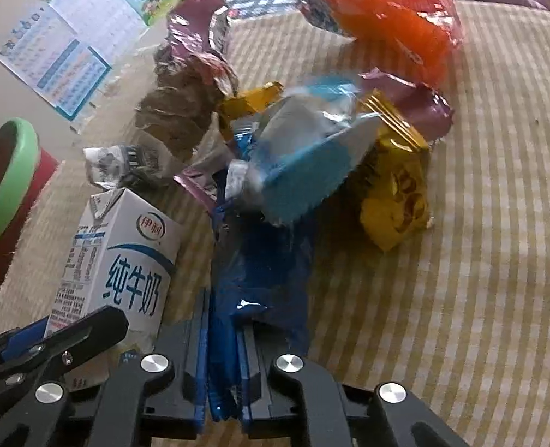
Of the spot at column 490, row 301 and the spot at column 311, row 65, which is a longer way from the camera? spot at column 311, row 65
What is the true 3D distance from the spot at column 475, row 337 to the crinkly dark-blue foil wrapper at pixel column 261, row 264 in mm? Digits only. 101
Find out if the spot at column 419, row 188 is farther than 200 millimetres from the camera no
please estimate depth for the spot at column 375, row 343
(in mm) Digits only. 138
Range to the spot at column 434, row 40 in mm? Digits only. 173
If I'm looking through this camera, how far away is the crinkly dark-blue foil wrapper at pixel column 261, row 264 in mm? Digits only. 113
